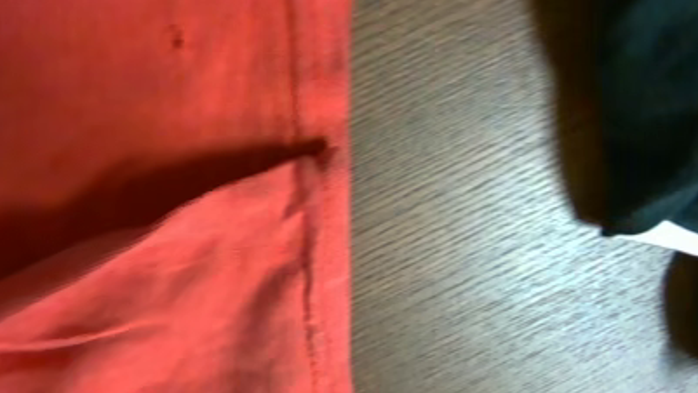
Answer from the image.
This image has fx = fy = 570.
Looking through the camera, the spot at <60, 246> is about 15.0 cm away.
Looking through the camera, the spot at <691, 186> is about 15.7 cm away.
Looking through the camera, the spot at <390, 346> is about 18.7 cm away.
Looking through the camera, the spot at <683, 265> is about 20.4 cm away.
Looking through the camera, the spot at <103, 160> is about 14.6 cm away.
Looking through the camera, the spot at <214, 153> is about 15.3 cm away.
